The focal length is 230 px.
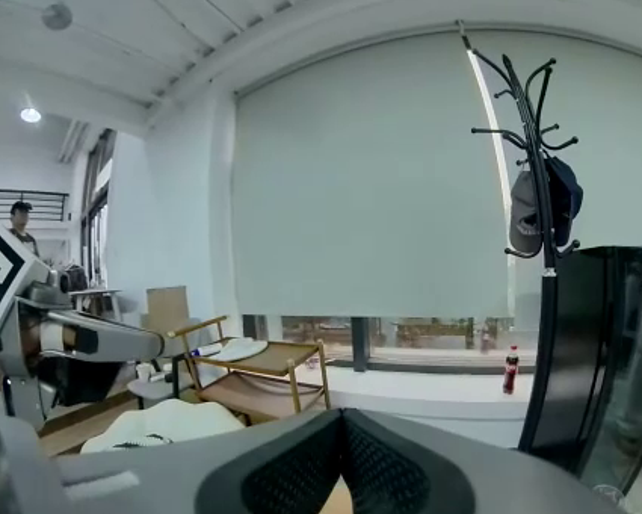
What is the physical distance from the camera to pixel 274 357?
862 mm

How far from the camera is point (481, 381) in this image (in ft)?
2.875

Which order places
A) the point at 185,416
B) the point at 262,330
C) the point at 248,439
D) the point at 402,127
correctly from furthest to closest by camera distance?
the point at 262,330 → the point at 402,127 → the point at 185,416 → the point at 248,439

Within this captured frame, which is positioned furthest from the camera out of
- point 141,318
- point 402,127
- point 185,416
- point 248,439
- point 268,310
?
point 141,318

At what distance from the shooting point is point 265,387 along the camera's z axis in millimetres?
1027

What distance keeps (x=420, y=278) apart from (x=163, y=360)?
1680 millimetres

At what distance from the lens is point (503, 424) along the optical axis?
654 mm

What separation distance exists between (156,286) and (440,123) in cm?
235.1

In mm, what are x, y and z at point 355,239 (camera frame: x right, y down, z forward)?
(182, -94, 1205)

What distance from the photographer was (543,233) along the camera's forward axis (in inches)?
18.82

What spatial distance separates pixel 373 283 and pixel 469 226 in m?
0.553

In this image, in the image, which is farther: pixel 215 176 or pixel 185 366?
pixel 215 176

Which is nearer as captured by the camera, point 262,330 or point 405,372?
point 405,372

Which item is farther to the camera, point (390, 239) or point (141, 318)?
point (141, 318)

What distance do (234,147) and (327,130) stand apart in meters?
0.750

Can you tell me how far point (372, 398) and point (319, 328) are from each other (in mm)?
590

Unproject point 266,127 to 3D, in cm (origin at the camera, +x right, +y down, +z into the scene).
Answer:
(-38.2, -89.4, 151.2)

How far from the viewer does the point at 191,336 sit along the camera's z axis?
1.300 metres

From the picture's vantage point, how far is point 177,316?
63.00 inches

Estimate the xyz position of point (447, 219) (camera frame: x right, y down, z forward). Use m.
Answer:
(0.602, -0.194, 1.006)

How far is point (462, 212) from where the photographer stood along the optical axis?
97.5cm

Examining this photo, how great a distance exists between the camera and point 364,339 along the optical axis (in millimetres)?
1202

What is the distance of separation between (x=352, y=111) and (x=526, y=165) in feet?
3.246
